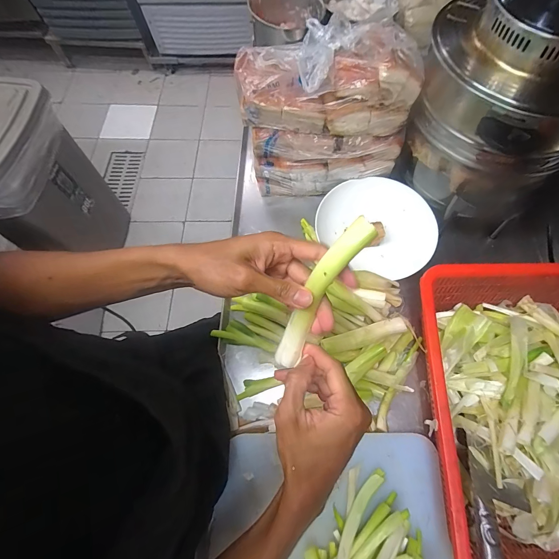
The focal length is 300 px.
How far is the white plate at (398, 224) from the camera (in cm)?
66.5
